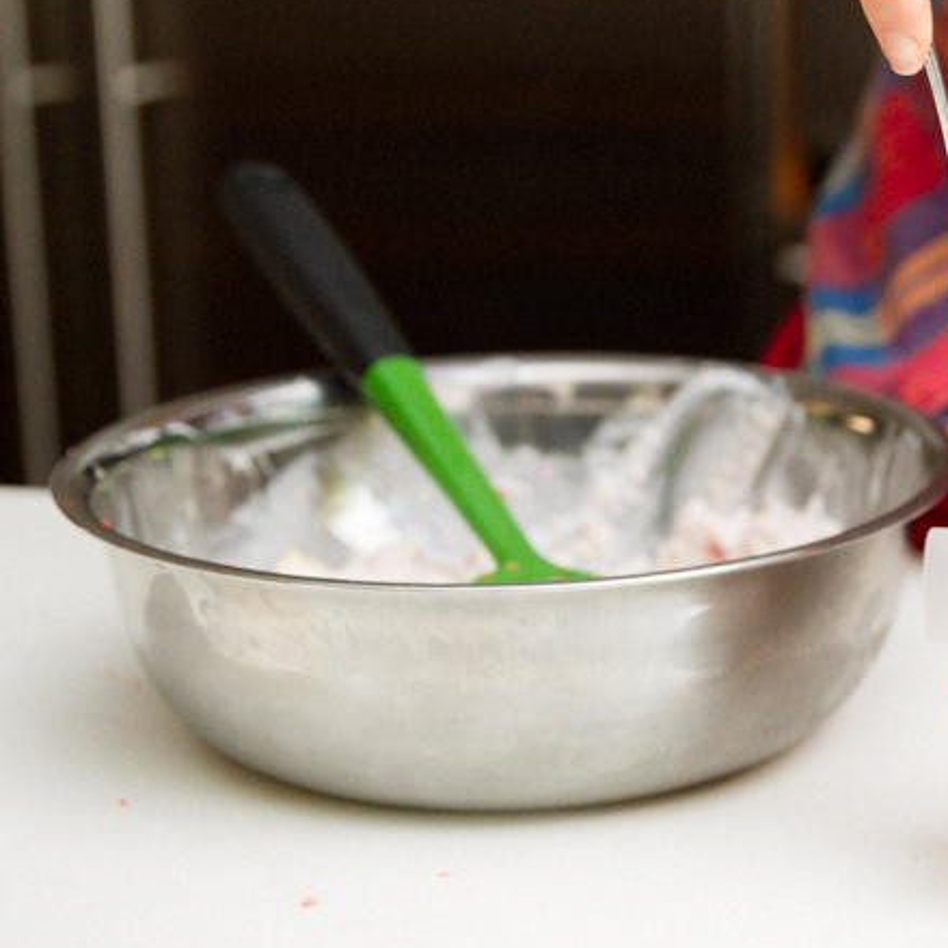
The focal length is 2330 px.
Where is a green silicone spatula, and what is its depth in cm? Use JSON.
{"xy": [372, 353], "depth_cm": 84.7}
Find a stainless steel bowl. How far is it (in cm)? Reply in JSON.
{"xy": [497, 642], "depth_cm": 65.3}
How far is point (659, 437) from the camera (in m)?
0.903
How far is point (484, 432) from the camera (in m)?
0.906
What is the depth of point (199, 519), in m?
0.851
